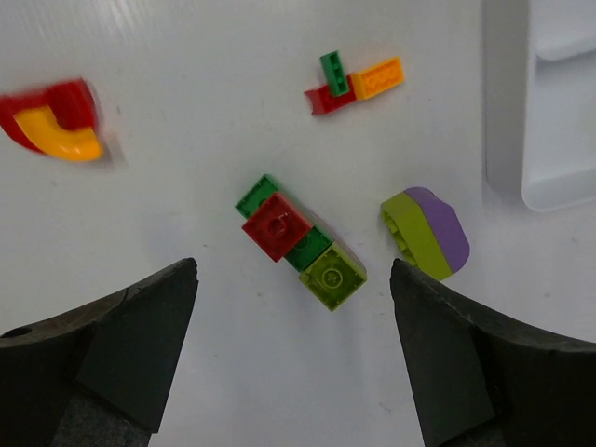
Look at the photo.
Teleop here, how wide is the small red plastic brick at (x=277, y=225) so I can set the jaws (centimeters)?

3.2 cm

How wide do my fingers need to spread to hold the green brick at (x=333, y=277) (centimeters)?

3.4 cm

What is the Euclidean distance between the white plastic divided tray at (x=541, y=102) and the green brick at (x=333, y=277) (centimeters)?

18.9 cm

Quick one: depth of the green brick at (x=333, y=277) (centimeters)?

23.8 cm

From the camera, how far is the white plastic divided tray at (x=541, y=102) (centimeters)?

25.3 cm

